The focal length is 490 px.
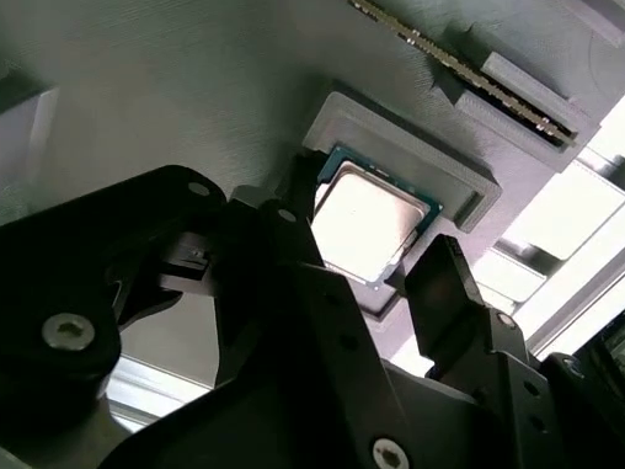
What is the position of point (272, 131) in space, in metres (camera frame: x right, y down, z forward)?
(-0.012, -0.031, 0.146)

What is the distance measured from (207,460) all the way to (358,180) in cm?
9.3

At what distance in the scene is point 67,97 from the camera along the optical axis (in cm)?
14.4

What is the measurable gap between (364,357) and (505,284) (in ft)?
0.399

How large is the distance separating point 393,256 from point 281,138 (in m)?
0.050

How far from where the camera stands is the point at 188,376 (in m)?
0.203

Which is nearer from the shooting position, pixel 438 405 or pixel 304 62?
pixel 438 405

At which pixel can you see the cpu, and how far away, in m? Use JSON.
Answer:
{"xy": [367, 219], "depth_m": 0.145}

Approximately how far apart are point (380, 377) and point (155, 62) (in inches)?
4.26

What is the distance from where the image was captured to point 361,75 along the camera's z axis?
0.137 m

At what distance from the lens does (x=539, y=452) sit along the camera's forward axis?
7.4cm

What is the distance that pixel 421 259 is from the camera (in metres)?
0.153

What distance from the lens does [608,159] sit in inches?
6.04

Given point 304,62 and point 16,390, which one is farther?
point 304,62

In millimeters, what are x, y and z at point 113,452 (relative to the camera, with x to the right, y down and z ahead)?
(-25, 27, 61)

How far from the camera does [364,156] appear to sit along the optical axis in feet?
0.457

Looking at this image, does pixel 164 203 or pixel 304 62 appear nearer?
pixel 164 203

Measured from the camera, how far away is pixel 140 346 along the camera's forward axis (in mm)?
194
